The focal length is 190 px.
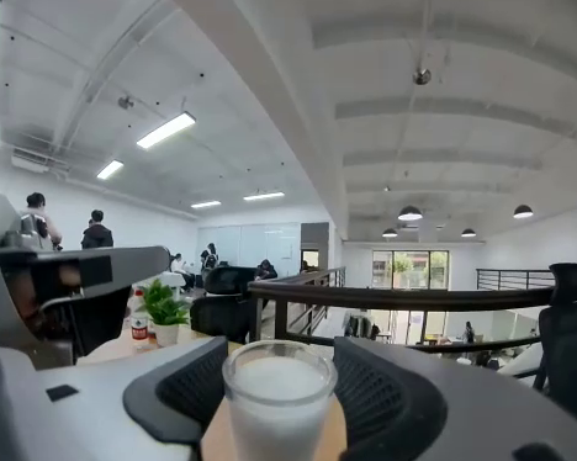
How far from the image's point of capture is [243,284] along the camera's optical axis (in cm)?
99.8

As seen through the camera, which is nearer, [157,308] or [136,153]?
[157,308]

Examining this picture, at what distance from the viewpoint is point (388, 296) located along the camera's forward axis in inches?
26.42

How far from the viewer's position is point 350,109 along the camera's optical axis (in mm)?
3064

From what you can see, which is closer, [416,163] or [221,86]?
[221,86]

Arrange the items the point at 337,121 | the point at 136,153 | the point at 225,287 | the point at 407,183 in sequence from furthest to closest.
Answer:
the point at 407,183 > the point at 136,153 > the point at 337,121 > the point at 225,287

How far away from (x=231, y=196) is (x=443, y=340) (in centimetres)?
1191.1

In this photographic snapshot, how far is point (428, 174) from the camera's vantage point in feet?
14.991

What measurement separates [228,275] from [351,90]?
336.2cm

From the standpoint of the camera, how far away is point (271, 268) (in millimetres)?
6146

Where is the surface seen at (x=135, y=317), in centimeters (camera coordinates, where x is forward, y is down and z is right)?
(53.0, 31.9, -57.9)

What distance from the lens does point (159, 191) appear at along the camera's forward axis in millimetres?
5721

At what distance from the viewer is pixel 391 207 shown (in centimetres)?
721.2

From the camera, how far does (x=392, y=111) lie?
285.8cm

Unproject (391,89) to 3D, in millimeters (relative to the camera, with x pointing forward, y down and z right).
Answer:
(2493, -2331, 1687)

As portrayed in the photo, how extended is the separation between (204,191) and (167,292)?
7112mm

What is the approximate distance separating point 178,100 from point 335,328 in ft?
16.892

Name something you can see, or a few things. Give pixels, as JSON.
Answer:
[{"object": "cup", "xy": [276, 412]}]
